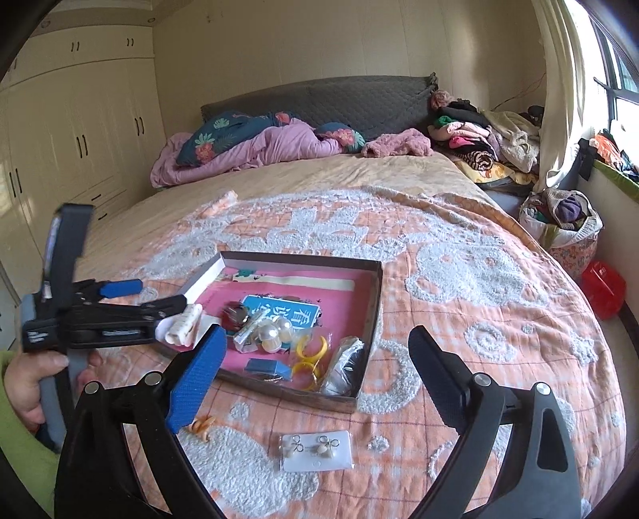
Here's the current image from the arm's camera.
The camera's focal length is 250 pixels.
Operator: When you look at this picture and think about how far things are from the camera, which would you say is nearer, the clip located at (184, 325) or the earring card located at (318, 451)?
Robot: Looks like the earring card.
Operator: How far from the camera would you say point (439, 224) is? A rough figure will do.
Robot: About 0.53 metres from the camera.
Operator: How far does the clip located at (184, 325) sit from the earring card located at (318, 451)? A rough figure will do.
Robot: 0.23 metres or so.
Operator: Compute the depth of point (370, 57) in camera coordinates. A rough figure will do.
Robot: Approximately 1.53 metres.
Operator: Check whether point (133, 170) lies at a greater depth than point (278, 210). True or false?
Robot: True
